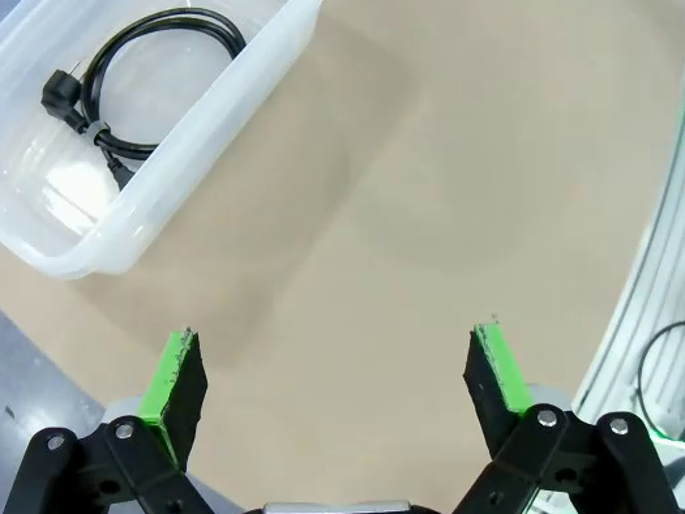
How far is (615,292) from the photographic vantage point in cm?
39.5

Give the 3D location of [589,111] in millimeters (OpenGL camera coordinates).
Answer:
(260, 153, -436)

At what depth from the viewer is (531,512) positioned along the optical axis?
0.492 meters

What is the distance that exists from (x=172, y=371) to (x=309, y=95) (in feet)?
1.111

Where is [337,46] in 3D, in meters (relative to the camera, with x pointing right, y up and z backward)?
(-0.005, 0.202, -0.423)

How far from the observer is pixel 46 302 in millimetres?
349

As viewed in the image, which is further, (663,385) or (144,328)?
(663,385)

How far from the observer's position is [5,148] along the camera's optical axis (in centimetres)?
34.0

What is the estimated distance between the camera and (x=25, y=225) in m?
0.303

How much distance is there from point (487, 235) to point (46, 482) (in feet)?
1.227

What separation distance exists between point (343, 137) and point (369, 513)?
1.174 ft

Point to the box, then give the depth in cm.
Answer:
[90, 98], 35.5 cm

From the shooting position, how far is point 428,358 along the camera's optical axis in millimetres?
368

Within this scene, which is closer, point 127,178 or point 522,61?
point 127,178

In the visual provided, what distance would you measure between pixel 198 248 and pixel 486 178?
255 mm

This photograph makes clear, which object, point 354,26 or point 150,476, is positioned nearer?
point 150,476

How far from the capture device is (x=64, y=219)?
34.9cm

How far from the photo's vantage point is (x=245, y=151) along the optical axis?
15.43 inches
